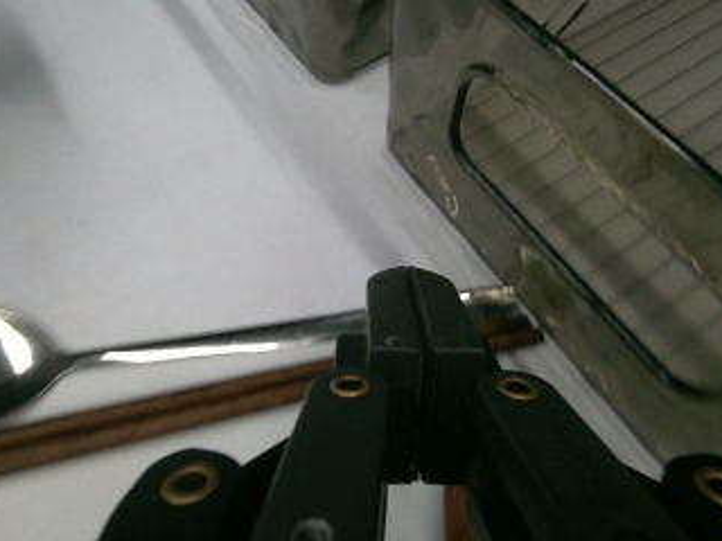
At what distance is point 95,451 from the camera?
0.13 meters

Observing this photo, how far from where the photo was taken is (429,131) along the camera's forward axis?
0.458 ft

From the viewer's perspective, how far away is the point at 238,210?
0.537 feet

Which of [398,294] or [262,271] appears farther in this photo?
[262,271]

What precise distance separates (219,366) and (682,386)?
0.380 ft

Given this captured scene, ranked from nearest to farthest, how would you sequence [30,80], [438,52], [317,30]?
[438,52] → [317,30] → [30,80]

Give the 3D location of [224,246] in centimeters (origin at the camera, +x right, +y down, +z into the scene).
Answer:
(-4.4, -0.8, 15.8)

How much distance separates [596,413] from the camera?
0.13m

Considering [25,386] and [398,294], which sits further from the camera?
[25,386]

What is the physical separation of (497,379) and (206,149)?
0.14 m

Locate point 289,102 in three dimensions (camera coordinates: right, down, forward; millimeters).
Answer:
(-27, -63, 184)

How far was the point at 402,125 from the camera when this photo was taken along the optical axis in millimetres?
152

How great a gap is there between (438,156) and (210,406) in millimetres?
96

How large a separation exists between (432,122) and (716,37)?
0.469 feet

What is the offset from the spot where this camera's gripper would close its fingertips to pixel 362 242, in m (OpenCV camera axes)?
(-0.007, -0.016, 0.045)

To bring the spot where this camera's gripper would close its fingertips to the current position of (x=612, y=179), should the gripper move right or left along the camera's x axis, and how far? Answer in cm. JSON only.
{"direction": "right", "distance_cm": 3.8}

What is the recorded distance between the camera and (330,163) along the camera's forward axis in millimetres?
171

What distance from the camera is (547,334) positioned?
142 mm

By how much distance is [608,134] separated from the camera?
8.5cm

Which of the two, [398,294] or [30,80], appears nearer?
[398,294]

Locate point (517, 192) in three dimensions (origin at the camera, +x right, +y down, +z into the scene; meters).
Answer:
(0.051, -0.025, 0.160)

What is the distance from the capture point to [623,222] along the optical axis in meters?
0.15

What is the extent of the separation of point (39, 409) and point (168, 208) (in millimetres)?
71

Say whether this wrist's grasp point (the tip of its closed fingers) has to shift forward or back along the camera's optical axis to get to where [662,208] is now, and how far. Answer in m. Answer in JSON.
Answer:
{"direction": "back", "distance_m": 0.029}

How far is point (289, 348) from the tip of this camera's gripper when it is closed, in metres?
0.04

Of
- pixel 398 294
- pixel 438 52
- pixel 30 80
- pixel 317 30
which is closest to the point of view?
pixel 398 294

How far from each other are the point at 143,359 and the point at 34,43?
0.15 m
